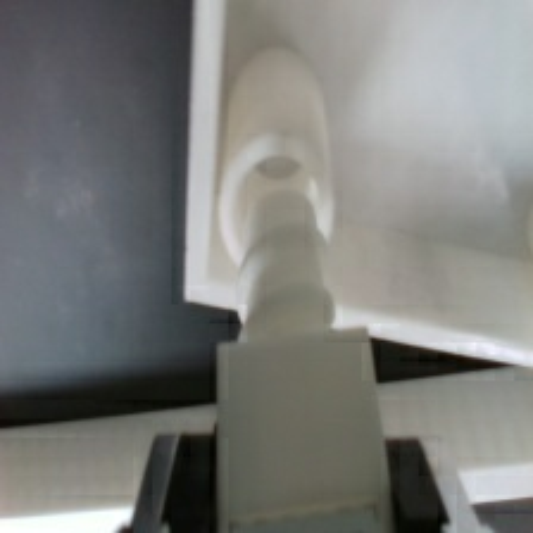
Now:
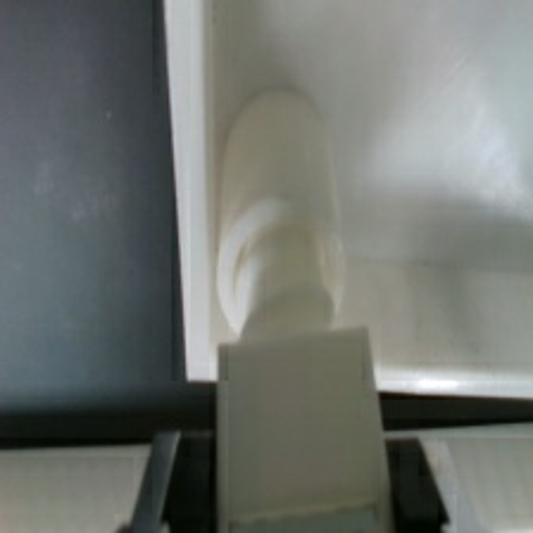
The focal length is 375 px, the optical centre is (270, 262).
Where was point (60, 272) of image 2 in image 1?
[54, 263]
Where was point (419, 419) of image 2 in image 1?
[389, 373]
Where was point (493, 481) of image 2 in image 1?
[460, 426]
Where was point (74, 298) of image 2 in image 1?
[68, 285]
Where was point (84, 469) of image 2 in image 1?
[90, 438]
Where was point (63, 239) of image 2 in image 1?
[53, 234]
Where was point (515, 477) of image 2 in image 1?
[482, 421]
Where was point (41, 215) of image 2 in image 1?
[34, 216]
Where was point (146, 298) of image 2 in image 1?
[127, 280]
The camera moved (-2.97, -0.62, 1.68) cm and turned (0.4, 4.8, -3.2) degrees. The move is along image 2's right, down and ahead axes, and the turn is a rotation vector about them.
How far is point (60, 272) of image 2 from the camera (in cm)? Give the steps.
Same point in image 1: (54, 263)
Lens distortion: small
Corrected for the turn = (54, 263) rotated by (-0.4, -4.8, 3.2) degrees = (10, 252)
Shift in x = 10 - 60 = -50 px
Pixels from centre = 10 - 270 = -260 px
Depth = (focal length * move right - pixels from centre * move ahead) / shift = (375 * (-2.97) - (-260) * 1.68) / (-50) = (-1113.75 - (-436.8)) / (-50) = -676.95 / (-50) = 13.5 cm
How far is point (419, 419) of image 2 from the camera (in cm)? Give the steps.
Same point in image 1: (389, 373)
Lens distortion: small, but non-square pixels can throw off triangulation
Depth by eye ≈ 18.5 cm
